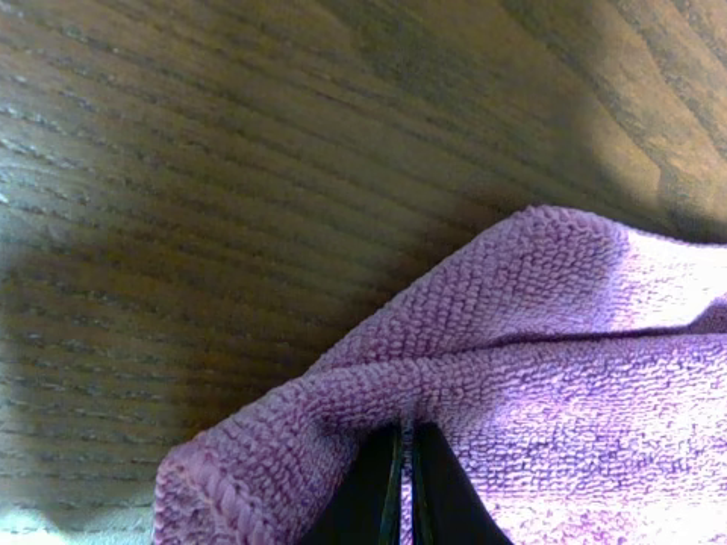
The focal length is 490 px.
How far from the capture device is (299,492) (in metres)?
0.075

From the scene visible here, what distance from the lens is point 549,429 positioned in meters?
0.096

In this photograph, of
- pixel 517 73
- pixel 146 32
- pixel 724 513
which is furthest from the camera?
pixel 724 513

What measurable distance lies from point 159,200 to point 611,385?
3.60 inches

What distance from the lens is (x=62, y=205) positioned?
0.222ft

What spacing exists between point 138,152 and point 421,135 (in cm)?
4.4

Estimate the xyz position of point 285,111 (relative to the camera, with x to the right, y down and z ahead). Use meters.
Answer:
(-0.011, -0.024, 0.074)

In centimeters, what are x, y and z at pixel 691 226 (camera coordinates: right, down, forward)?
(8.5, -1.2, 12.0)

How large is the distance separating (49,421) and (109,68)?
0.051 meters

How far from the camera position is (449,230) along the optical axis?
92 mm

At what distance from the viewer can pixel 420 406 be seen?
0.084 m

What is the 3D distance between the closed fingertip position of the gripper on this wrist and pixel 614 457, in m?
0.049

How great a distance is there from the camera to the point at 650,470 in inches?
4.24

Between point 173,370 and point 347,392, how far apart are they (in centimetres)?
2.8

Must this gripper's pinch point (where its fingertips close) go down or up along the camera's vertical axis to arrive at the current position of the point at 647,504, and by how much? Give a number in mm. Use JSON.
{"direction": "down", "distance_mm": 21}

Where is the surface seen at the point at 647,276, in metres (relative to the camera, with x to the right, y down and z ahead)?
(0.061, 0.001, 0.100)

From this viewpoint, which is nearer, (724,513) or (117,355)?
(117,355)

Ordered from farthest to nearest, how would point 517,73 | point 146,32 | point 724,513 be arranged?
point 724,513, point 517,73, point 146,32

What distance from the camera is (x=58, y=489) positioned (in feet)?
0.260

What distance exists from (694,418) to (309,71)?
113 millimetres

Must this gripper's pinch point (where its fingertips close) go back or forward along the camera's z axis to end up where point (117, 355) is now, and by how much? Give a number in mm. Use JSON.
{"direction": "back", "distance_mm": 19}

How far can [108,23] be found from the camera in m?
0.063

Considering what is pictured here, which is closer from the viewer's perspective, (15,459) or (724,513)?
(15,459)

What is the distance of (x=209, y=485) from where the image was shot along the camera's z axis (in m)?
0.070

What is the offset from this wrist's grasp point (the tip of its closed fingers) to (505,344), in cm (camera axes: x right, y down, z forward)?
(2.1, -2.0, 0.0)

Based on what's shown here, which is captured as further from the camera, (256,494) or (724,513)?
(724,513)

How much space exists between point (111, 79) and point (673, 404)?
12.3 cm
